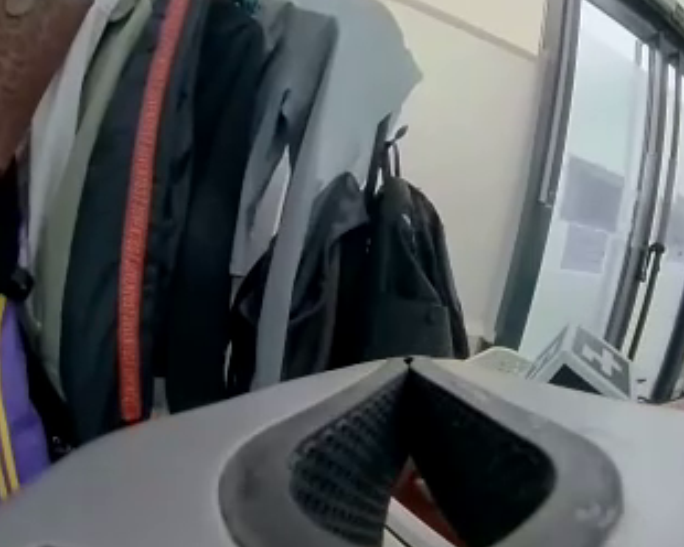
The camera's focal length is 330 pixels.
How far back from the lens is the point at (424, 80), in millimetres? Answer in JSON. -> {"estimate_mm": 1040}
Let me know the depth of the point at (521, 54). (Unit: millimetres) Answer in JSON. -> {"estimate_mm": 1053}
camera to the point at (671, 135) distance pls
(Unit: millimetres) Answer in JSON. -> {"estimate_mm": 1191}
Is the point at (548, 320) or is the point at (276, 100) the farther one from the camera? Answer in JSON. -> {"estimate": "point at (548, 320)"}
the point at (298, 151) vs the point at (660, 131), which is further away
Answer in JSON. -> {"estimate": "point at (660, 131)"}
